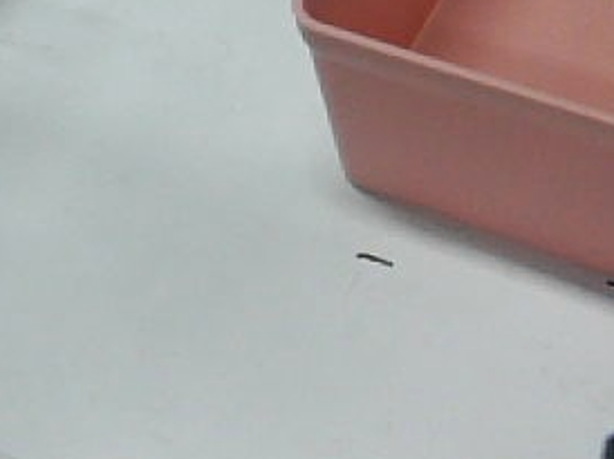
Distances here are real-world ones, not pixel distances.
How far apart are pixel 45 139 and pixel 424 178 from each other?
0.172 metres

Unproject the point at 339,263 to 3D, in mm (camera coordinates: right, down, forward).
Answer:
(13, 13, 439)

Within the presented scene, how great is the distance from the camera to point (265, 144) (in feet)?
1.558

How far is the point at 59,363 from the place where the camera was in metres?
0.425

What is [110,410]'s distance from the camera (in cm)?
41.2

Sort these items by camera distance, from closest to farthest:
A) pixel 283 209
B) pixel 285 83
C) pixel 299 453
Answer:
pixel 299 453 < pixel 283 209 < pixel 285 83

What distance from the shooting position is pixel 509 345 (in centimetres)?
41.3

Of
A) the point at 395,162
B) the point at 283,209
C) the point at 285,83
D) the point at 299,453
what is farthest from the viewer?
the point at 285,83

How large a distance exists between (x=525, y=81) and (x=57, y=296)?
21.7cm

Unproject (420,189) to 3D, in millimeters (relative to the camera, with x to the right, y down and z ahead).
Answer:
(45, -16, 433)

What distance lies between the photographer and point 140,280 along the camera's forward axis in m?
0.443

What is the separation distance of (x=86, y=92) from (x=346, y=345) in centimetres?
17.4

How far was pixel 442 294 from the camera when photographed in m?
0.427

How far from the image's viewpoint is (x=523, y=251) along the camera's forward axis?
1.423 feet

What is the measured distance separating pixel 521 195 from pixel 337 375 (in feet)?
0.313

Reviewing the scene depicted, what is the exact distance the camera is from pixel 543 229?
1.364 feet

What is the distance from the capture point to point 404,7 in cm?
47.1

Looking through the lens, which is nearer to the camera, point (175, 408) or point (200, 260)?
point (175, 408)

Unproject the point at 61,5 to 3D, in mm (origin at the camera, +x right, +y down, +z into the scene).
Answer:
(-116, -106, 530)

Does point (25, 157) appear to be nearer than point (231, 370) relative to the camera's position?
No

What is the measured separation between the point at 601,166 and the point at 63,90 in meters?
0.252

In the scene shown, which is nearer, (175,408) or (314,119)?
(175,408)

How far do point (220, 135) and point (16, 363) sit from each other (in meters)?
0.130
